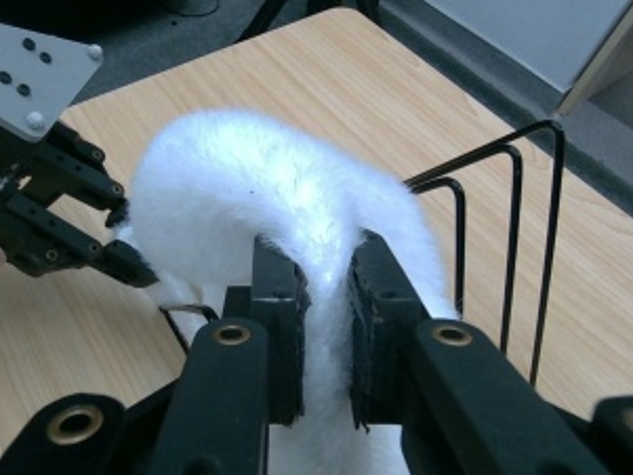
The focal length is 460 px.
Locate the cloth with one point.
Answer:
[253, 192]

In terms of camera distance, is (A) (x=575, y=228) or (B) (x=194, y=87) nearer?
(A) (x=575, y=228)

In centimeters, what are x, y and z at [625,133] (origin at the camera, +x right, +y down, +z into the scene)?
(86.5, -29.4, 135.3)

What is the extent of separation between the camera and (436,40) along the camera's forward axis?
1503 millimetres

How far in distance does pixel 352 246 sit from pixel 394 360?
3.1 centimetres

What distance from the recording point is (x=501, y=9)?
52.21 inches

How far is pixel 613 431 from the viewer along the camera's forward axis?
5.7 cm

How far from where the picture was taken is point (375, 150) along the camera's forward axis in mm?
412

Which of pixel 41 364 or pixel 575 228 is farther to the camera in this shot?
pixel 575 228

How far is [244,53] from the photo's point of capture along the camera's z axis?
466 mm

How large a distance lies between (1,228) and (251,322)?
0.17m

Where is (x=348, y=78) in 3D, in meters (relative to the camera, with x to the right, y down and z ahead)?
(0.031, -0.160, 0.462)

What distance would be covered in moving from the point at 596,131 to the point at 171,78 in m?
1.30

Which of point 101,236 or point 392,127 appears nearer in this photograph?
point 101,236

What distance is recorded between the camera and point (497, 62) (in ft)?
4.60

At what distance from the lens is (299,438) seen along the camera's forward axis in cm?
9.2

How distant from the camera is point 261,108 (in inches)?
16.73

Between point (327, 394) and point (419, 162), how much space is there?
1.128ft
